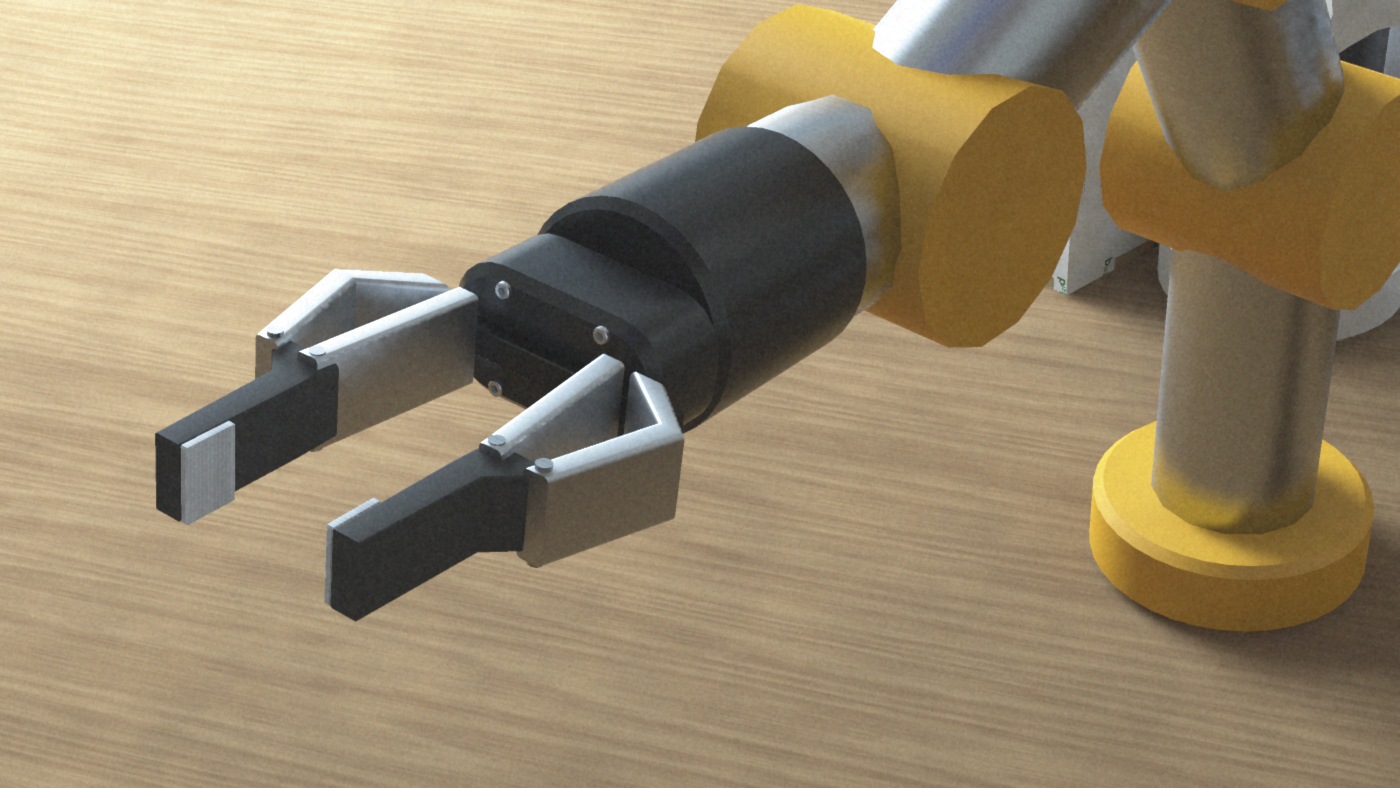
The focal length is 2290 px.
range to the point at (1350, 366) - 110.0 cm
camera range to the point at (1362, 386) - 108.6 cm
dist the point at (1153, 396) to the point at (26, 378) - 55.1 cm
the point at (754, 108) vs the point at (353, 182) closest - The point at (754, 108)
lens-to-point at (26, 378) distance - 113.7 cm
depth at the point at (1153, 396) - 108.6 cm
